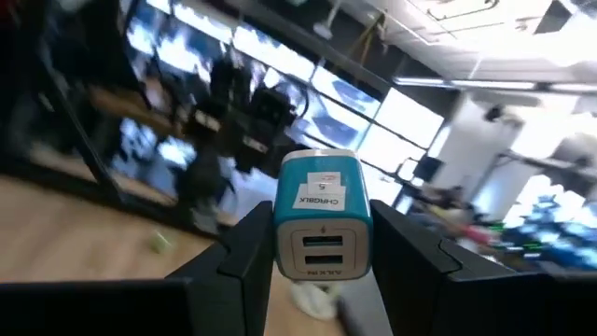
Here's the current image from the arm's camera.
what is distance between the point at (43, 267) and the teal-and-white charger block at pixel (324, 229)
50 cm
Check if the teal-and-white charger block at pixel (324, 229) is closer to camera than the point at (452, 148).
yes
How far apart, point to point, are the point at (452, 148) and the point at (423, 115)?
68 cm
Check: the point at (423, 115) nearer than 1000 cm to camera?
yes
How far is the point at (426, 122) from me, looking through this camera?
467 cm
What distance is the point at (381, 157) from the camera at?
461 cm
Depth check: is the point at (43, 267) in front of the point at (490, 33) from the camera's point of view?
yes
